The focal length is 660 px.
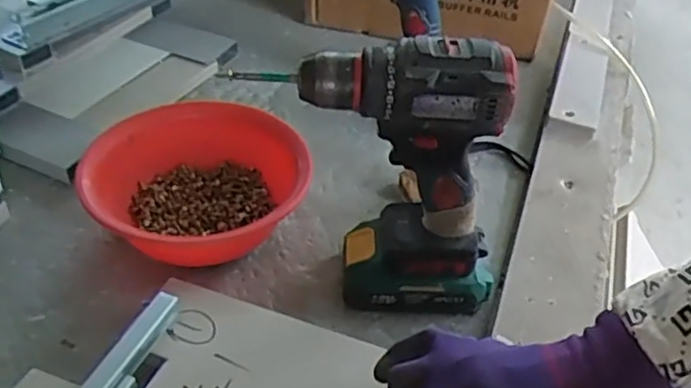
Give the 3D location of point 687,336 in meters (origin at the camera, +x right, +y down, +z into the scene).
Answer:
(0.181, 0.075, 0.348)

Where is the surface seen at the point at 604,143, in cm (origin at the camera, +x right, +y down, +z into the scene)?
(28.1, -5.5, 71.5)

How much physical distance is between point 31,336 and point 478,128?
0.369m

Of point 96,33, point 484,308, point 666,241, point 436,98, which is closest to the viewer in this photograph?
point 436,98

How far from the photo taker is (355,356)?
47.0 cm

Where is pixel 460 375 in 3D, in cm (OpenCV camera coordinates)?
(6.4, 10.2, 36.9)

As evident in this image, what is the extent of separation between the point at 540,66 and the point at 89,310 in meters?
0.625

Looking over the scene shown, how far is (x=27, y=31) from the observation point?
0.644 meters

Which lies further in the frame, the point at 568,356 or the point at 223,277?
the point at 223,277

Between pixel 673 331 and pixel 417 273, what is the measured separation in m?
0.213

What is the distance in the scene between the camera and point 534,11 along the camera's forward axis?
80.6 cm

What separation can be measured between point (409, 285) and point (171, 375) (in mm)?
195

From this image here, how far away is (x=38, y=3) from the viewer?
644mm

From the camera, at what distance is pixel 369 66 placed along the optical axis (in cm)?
42.4

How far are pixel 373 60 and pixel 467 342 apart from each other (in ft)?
0.613

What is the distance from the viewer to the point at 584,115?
73.0 cm

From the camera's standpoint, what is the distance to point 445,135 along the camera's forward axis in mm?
451

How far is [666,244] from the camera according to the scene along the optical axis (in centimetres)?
170.7

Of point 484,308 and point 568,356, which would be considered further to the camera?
point 484,308

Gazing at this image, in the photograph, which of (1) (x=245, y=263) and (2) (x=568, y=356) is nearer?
(2) (x=568, y=356)

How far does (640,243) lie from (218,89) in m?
1.158

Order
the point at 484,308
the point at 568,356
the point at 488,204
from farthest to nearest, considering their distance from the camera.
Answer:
the point at 488,204, the point at 484,308, the point at 568,356

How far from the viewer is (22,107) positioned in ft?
2.130
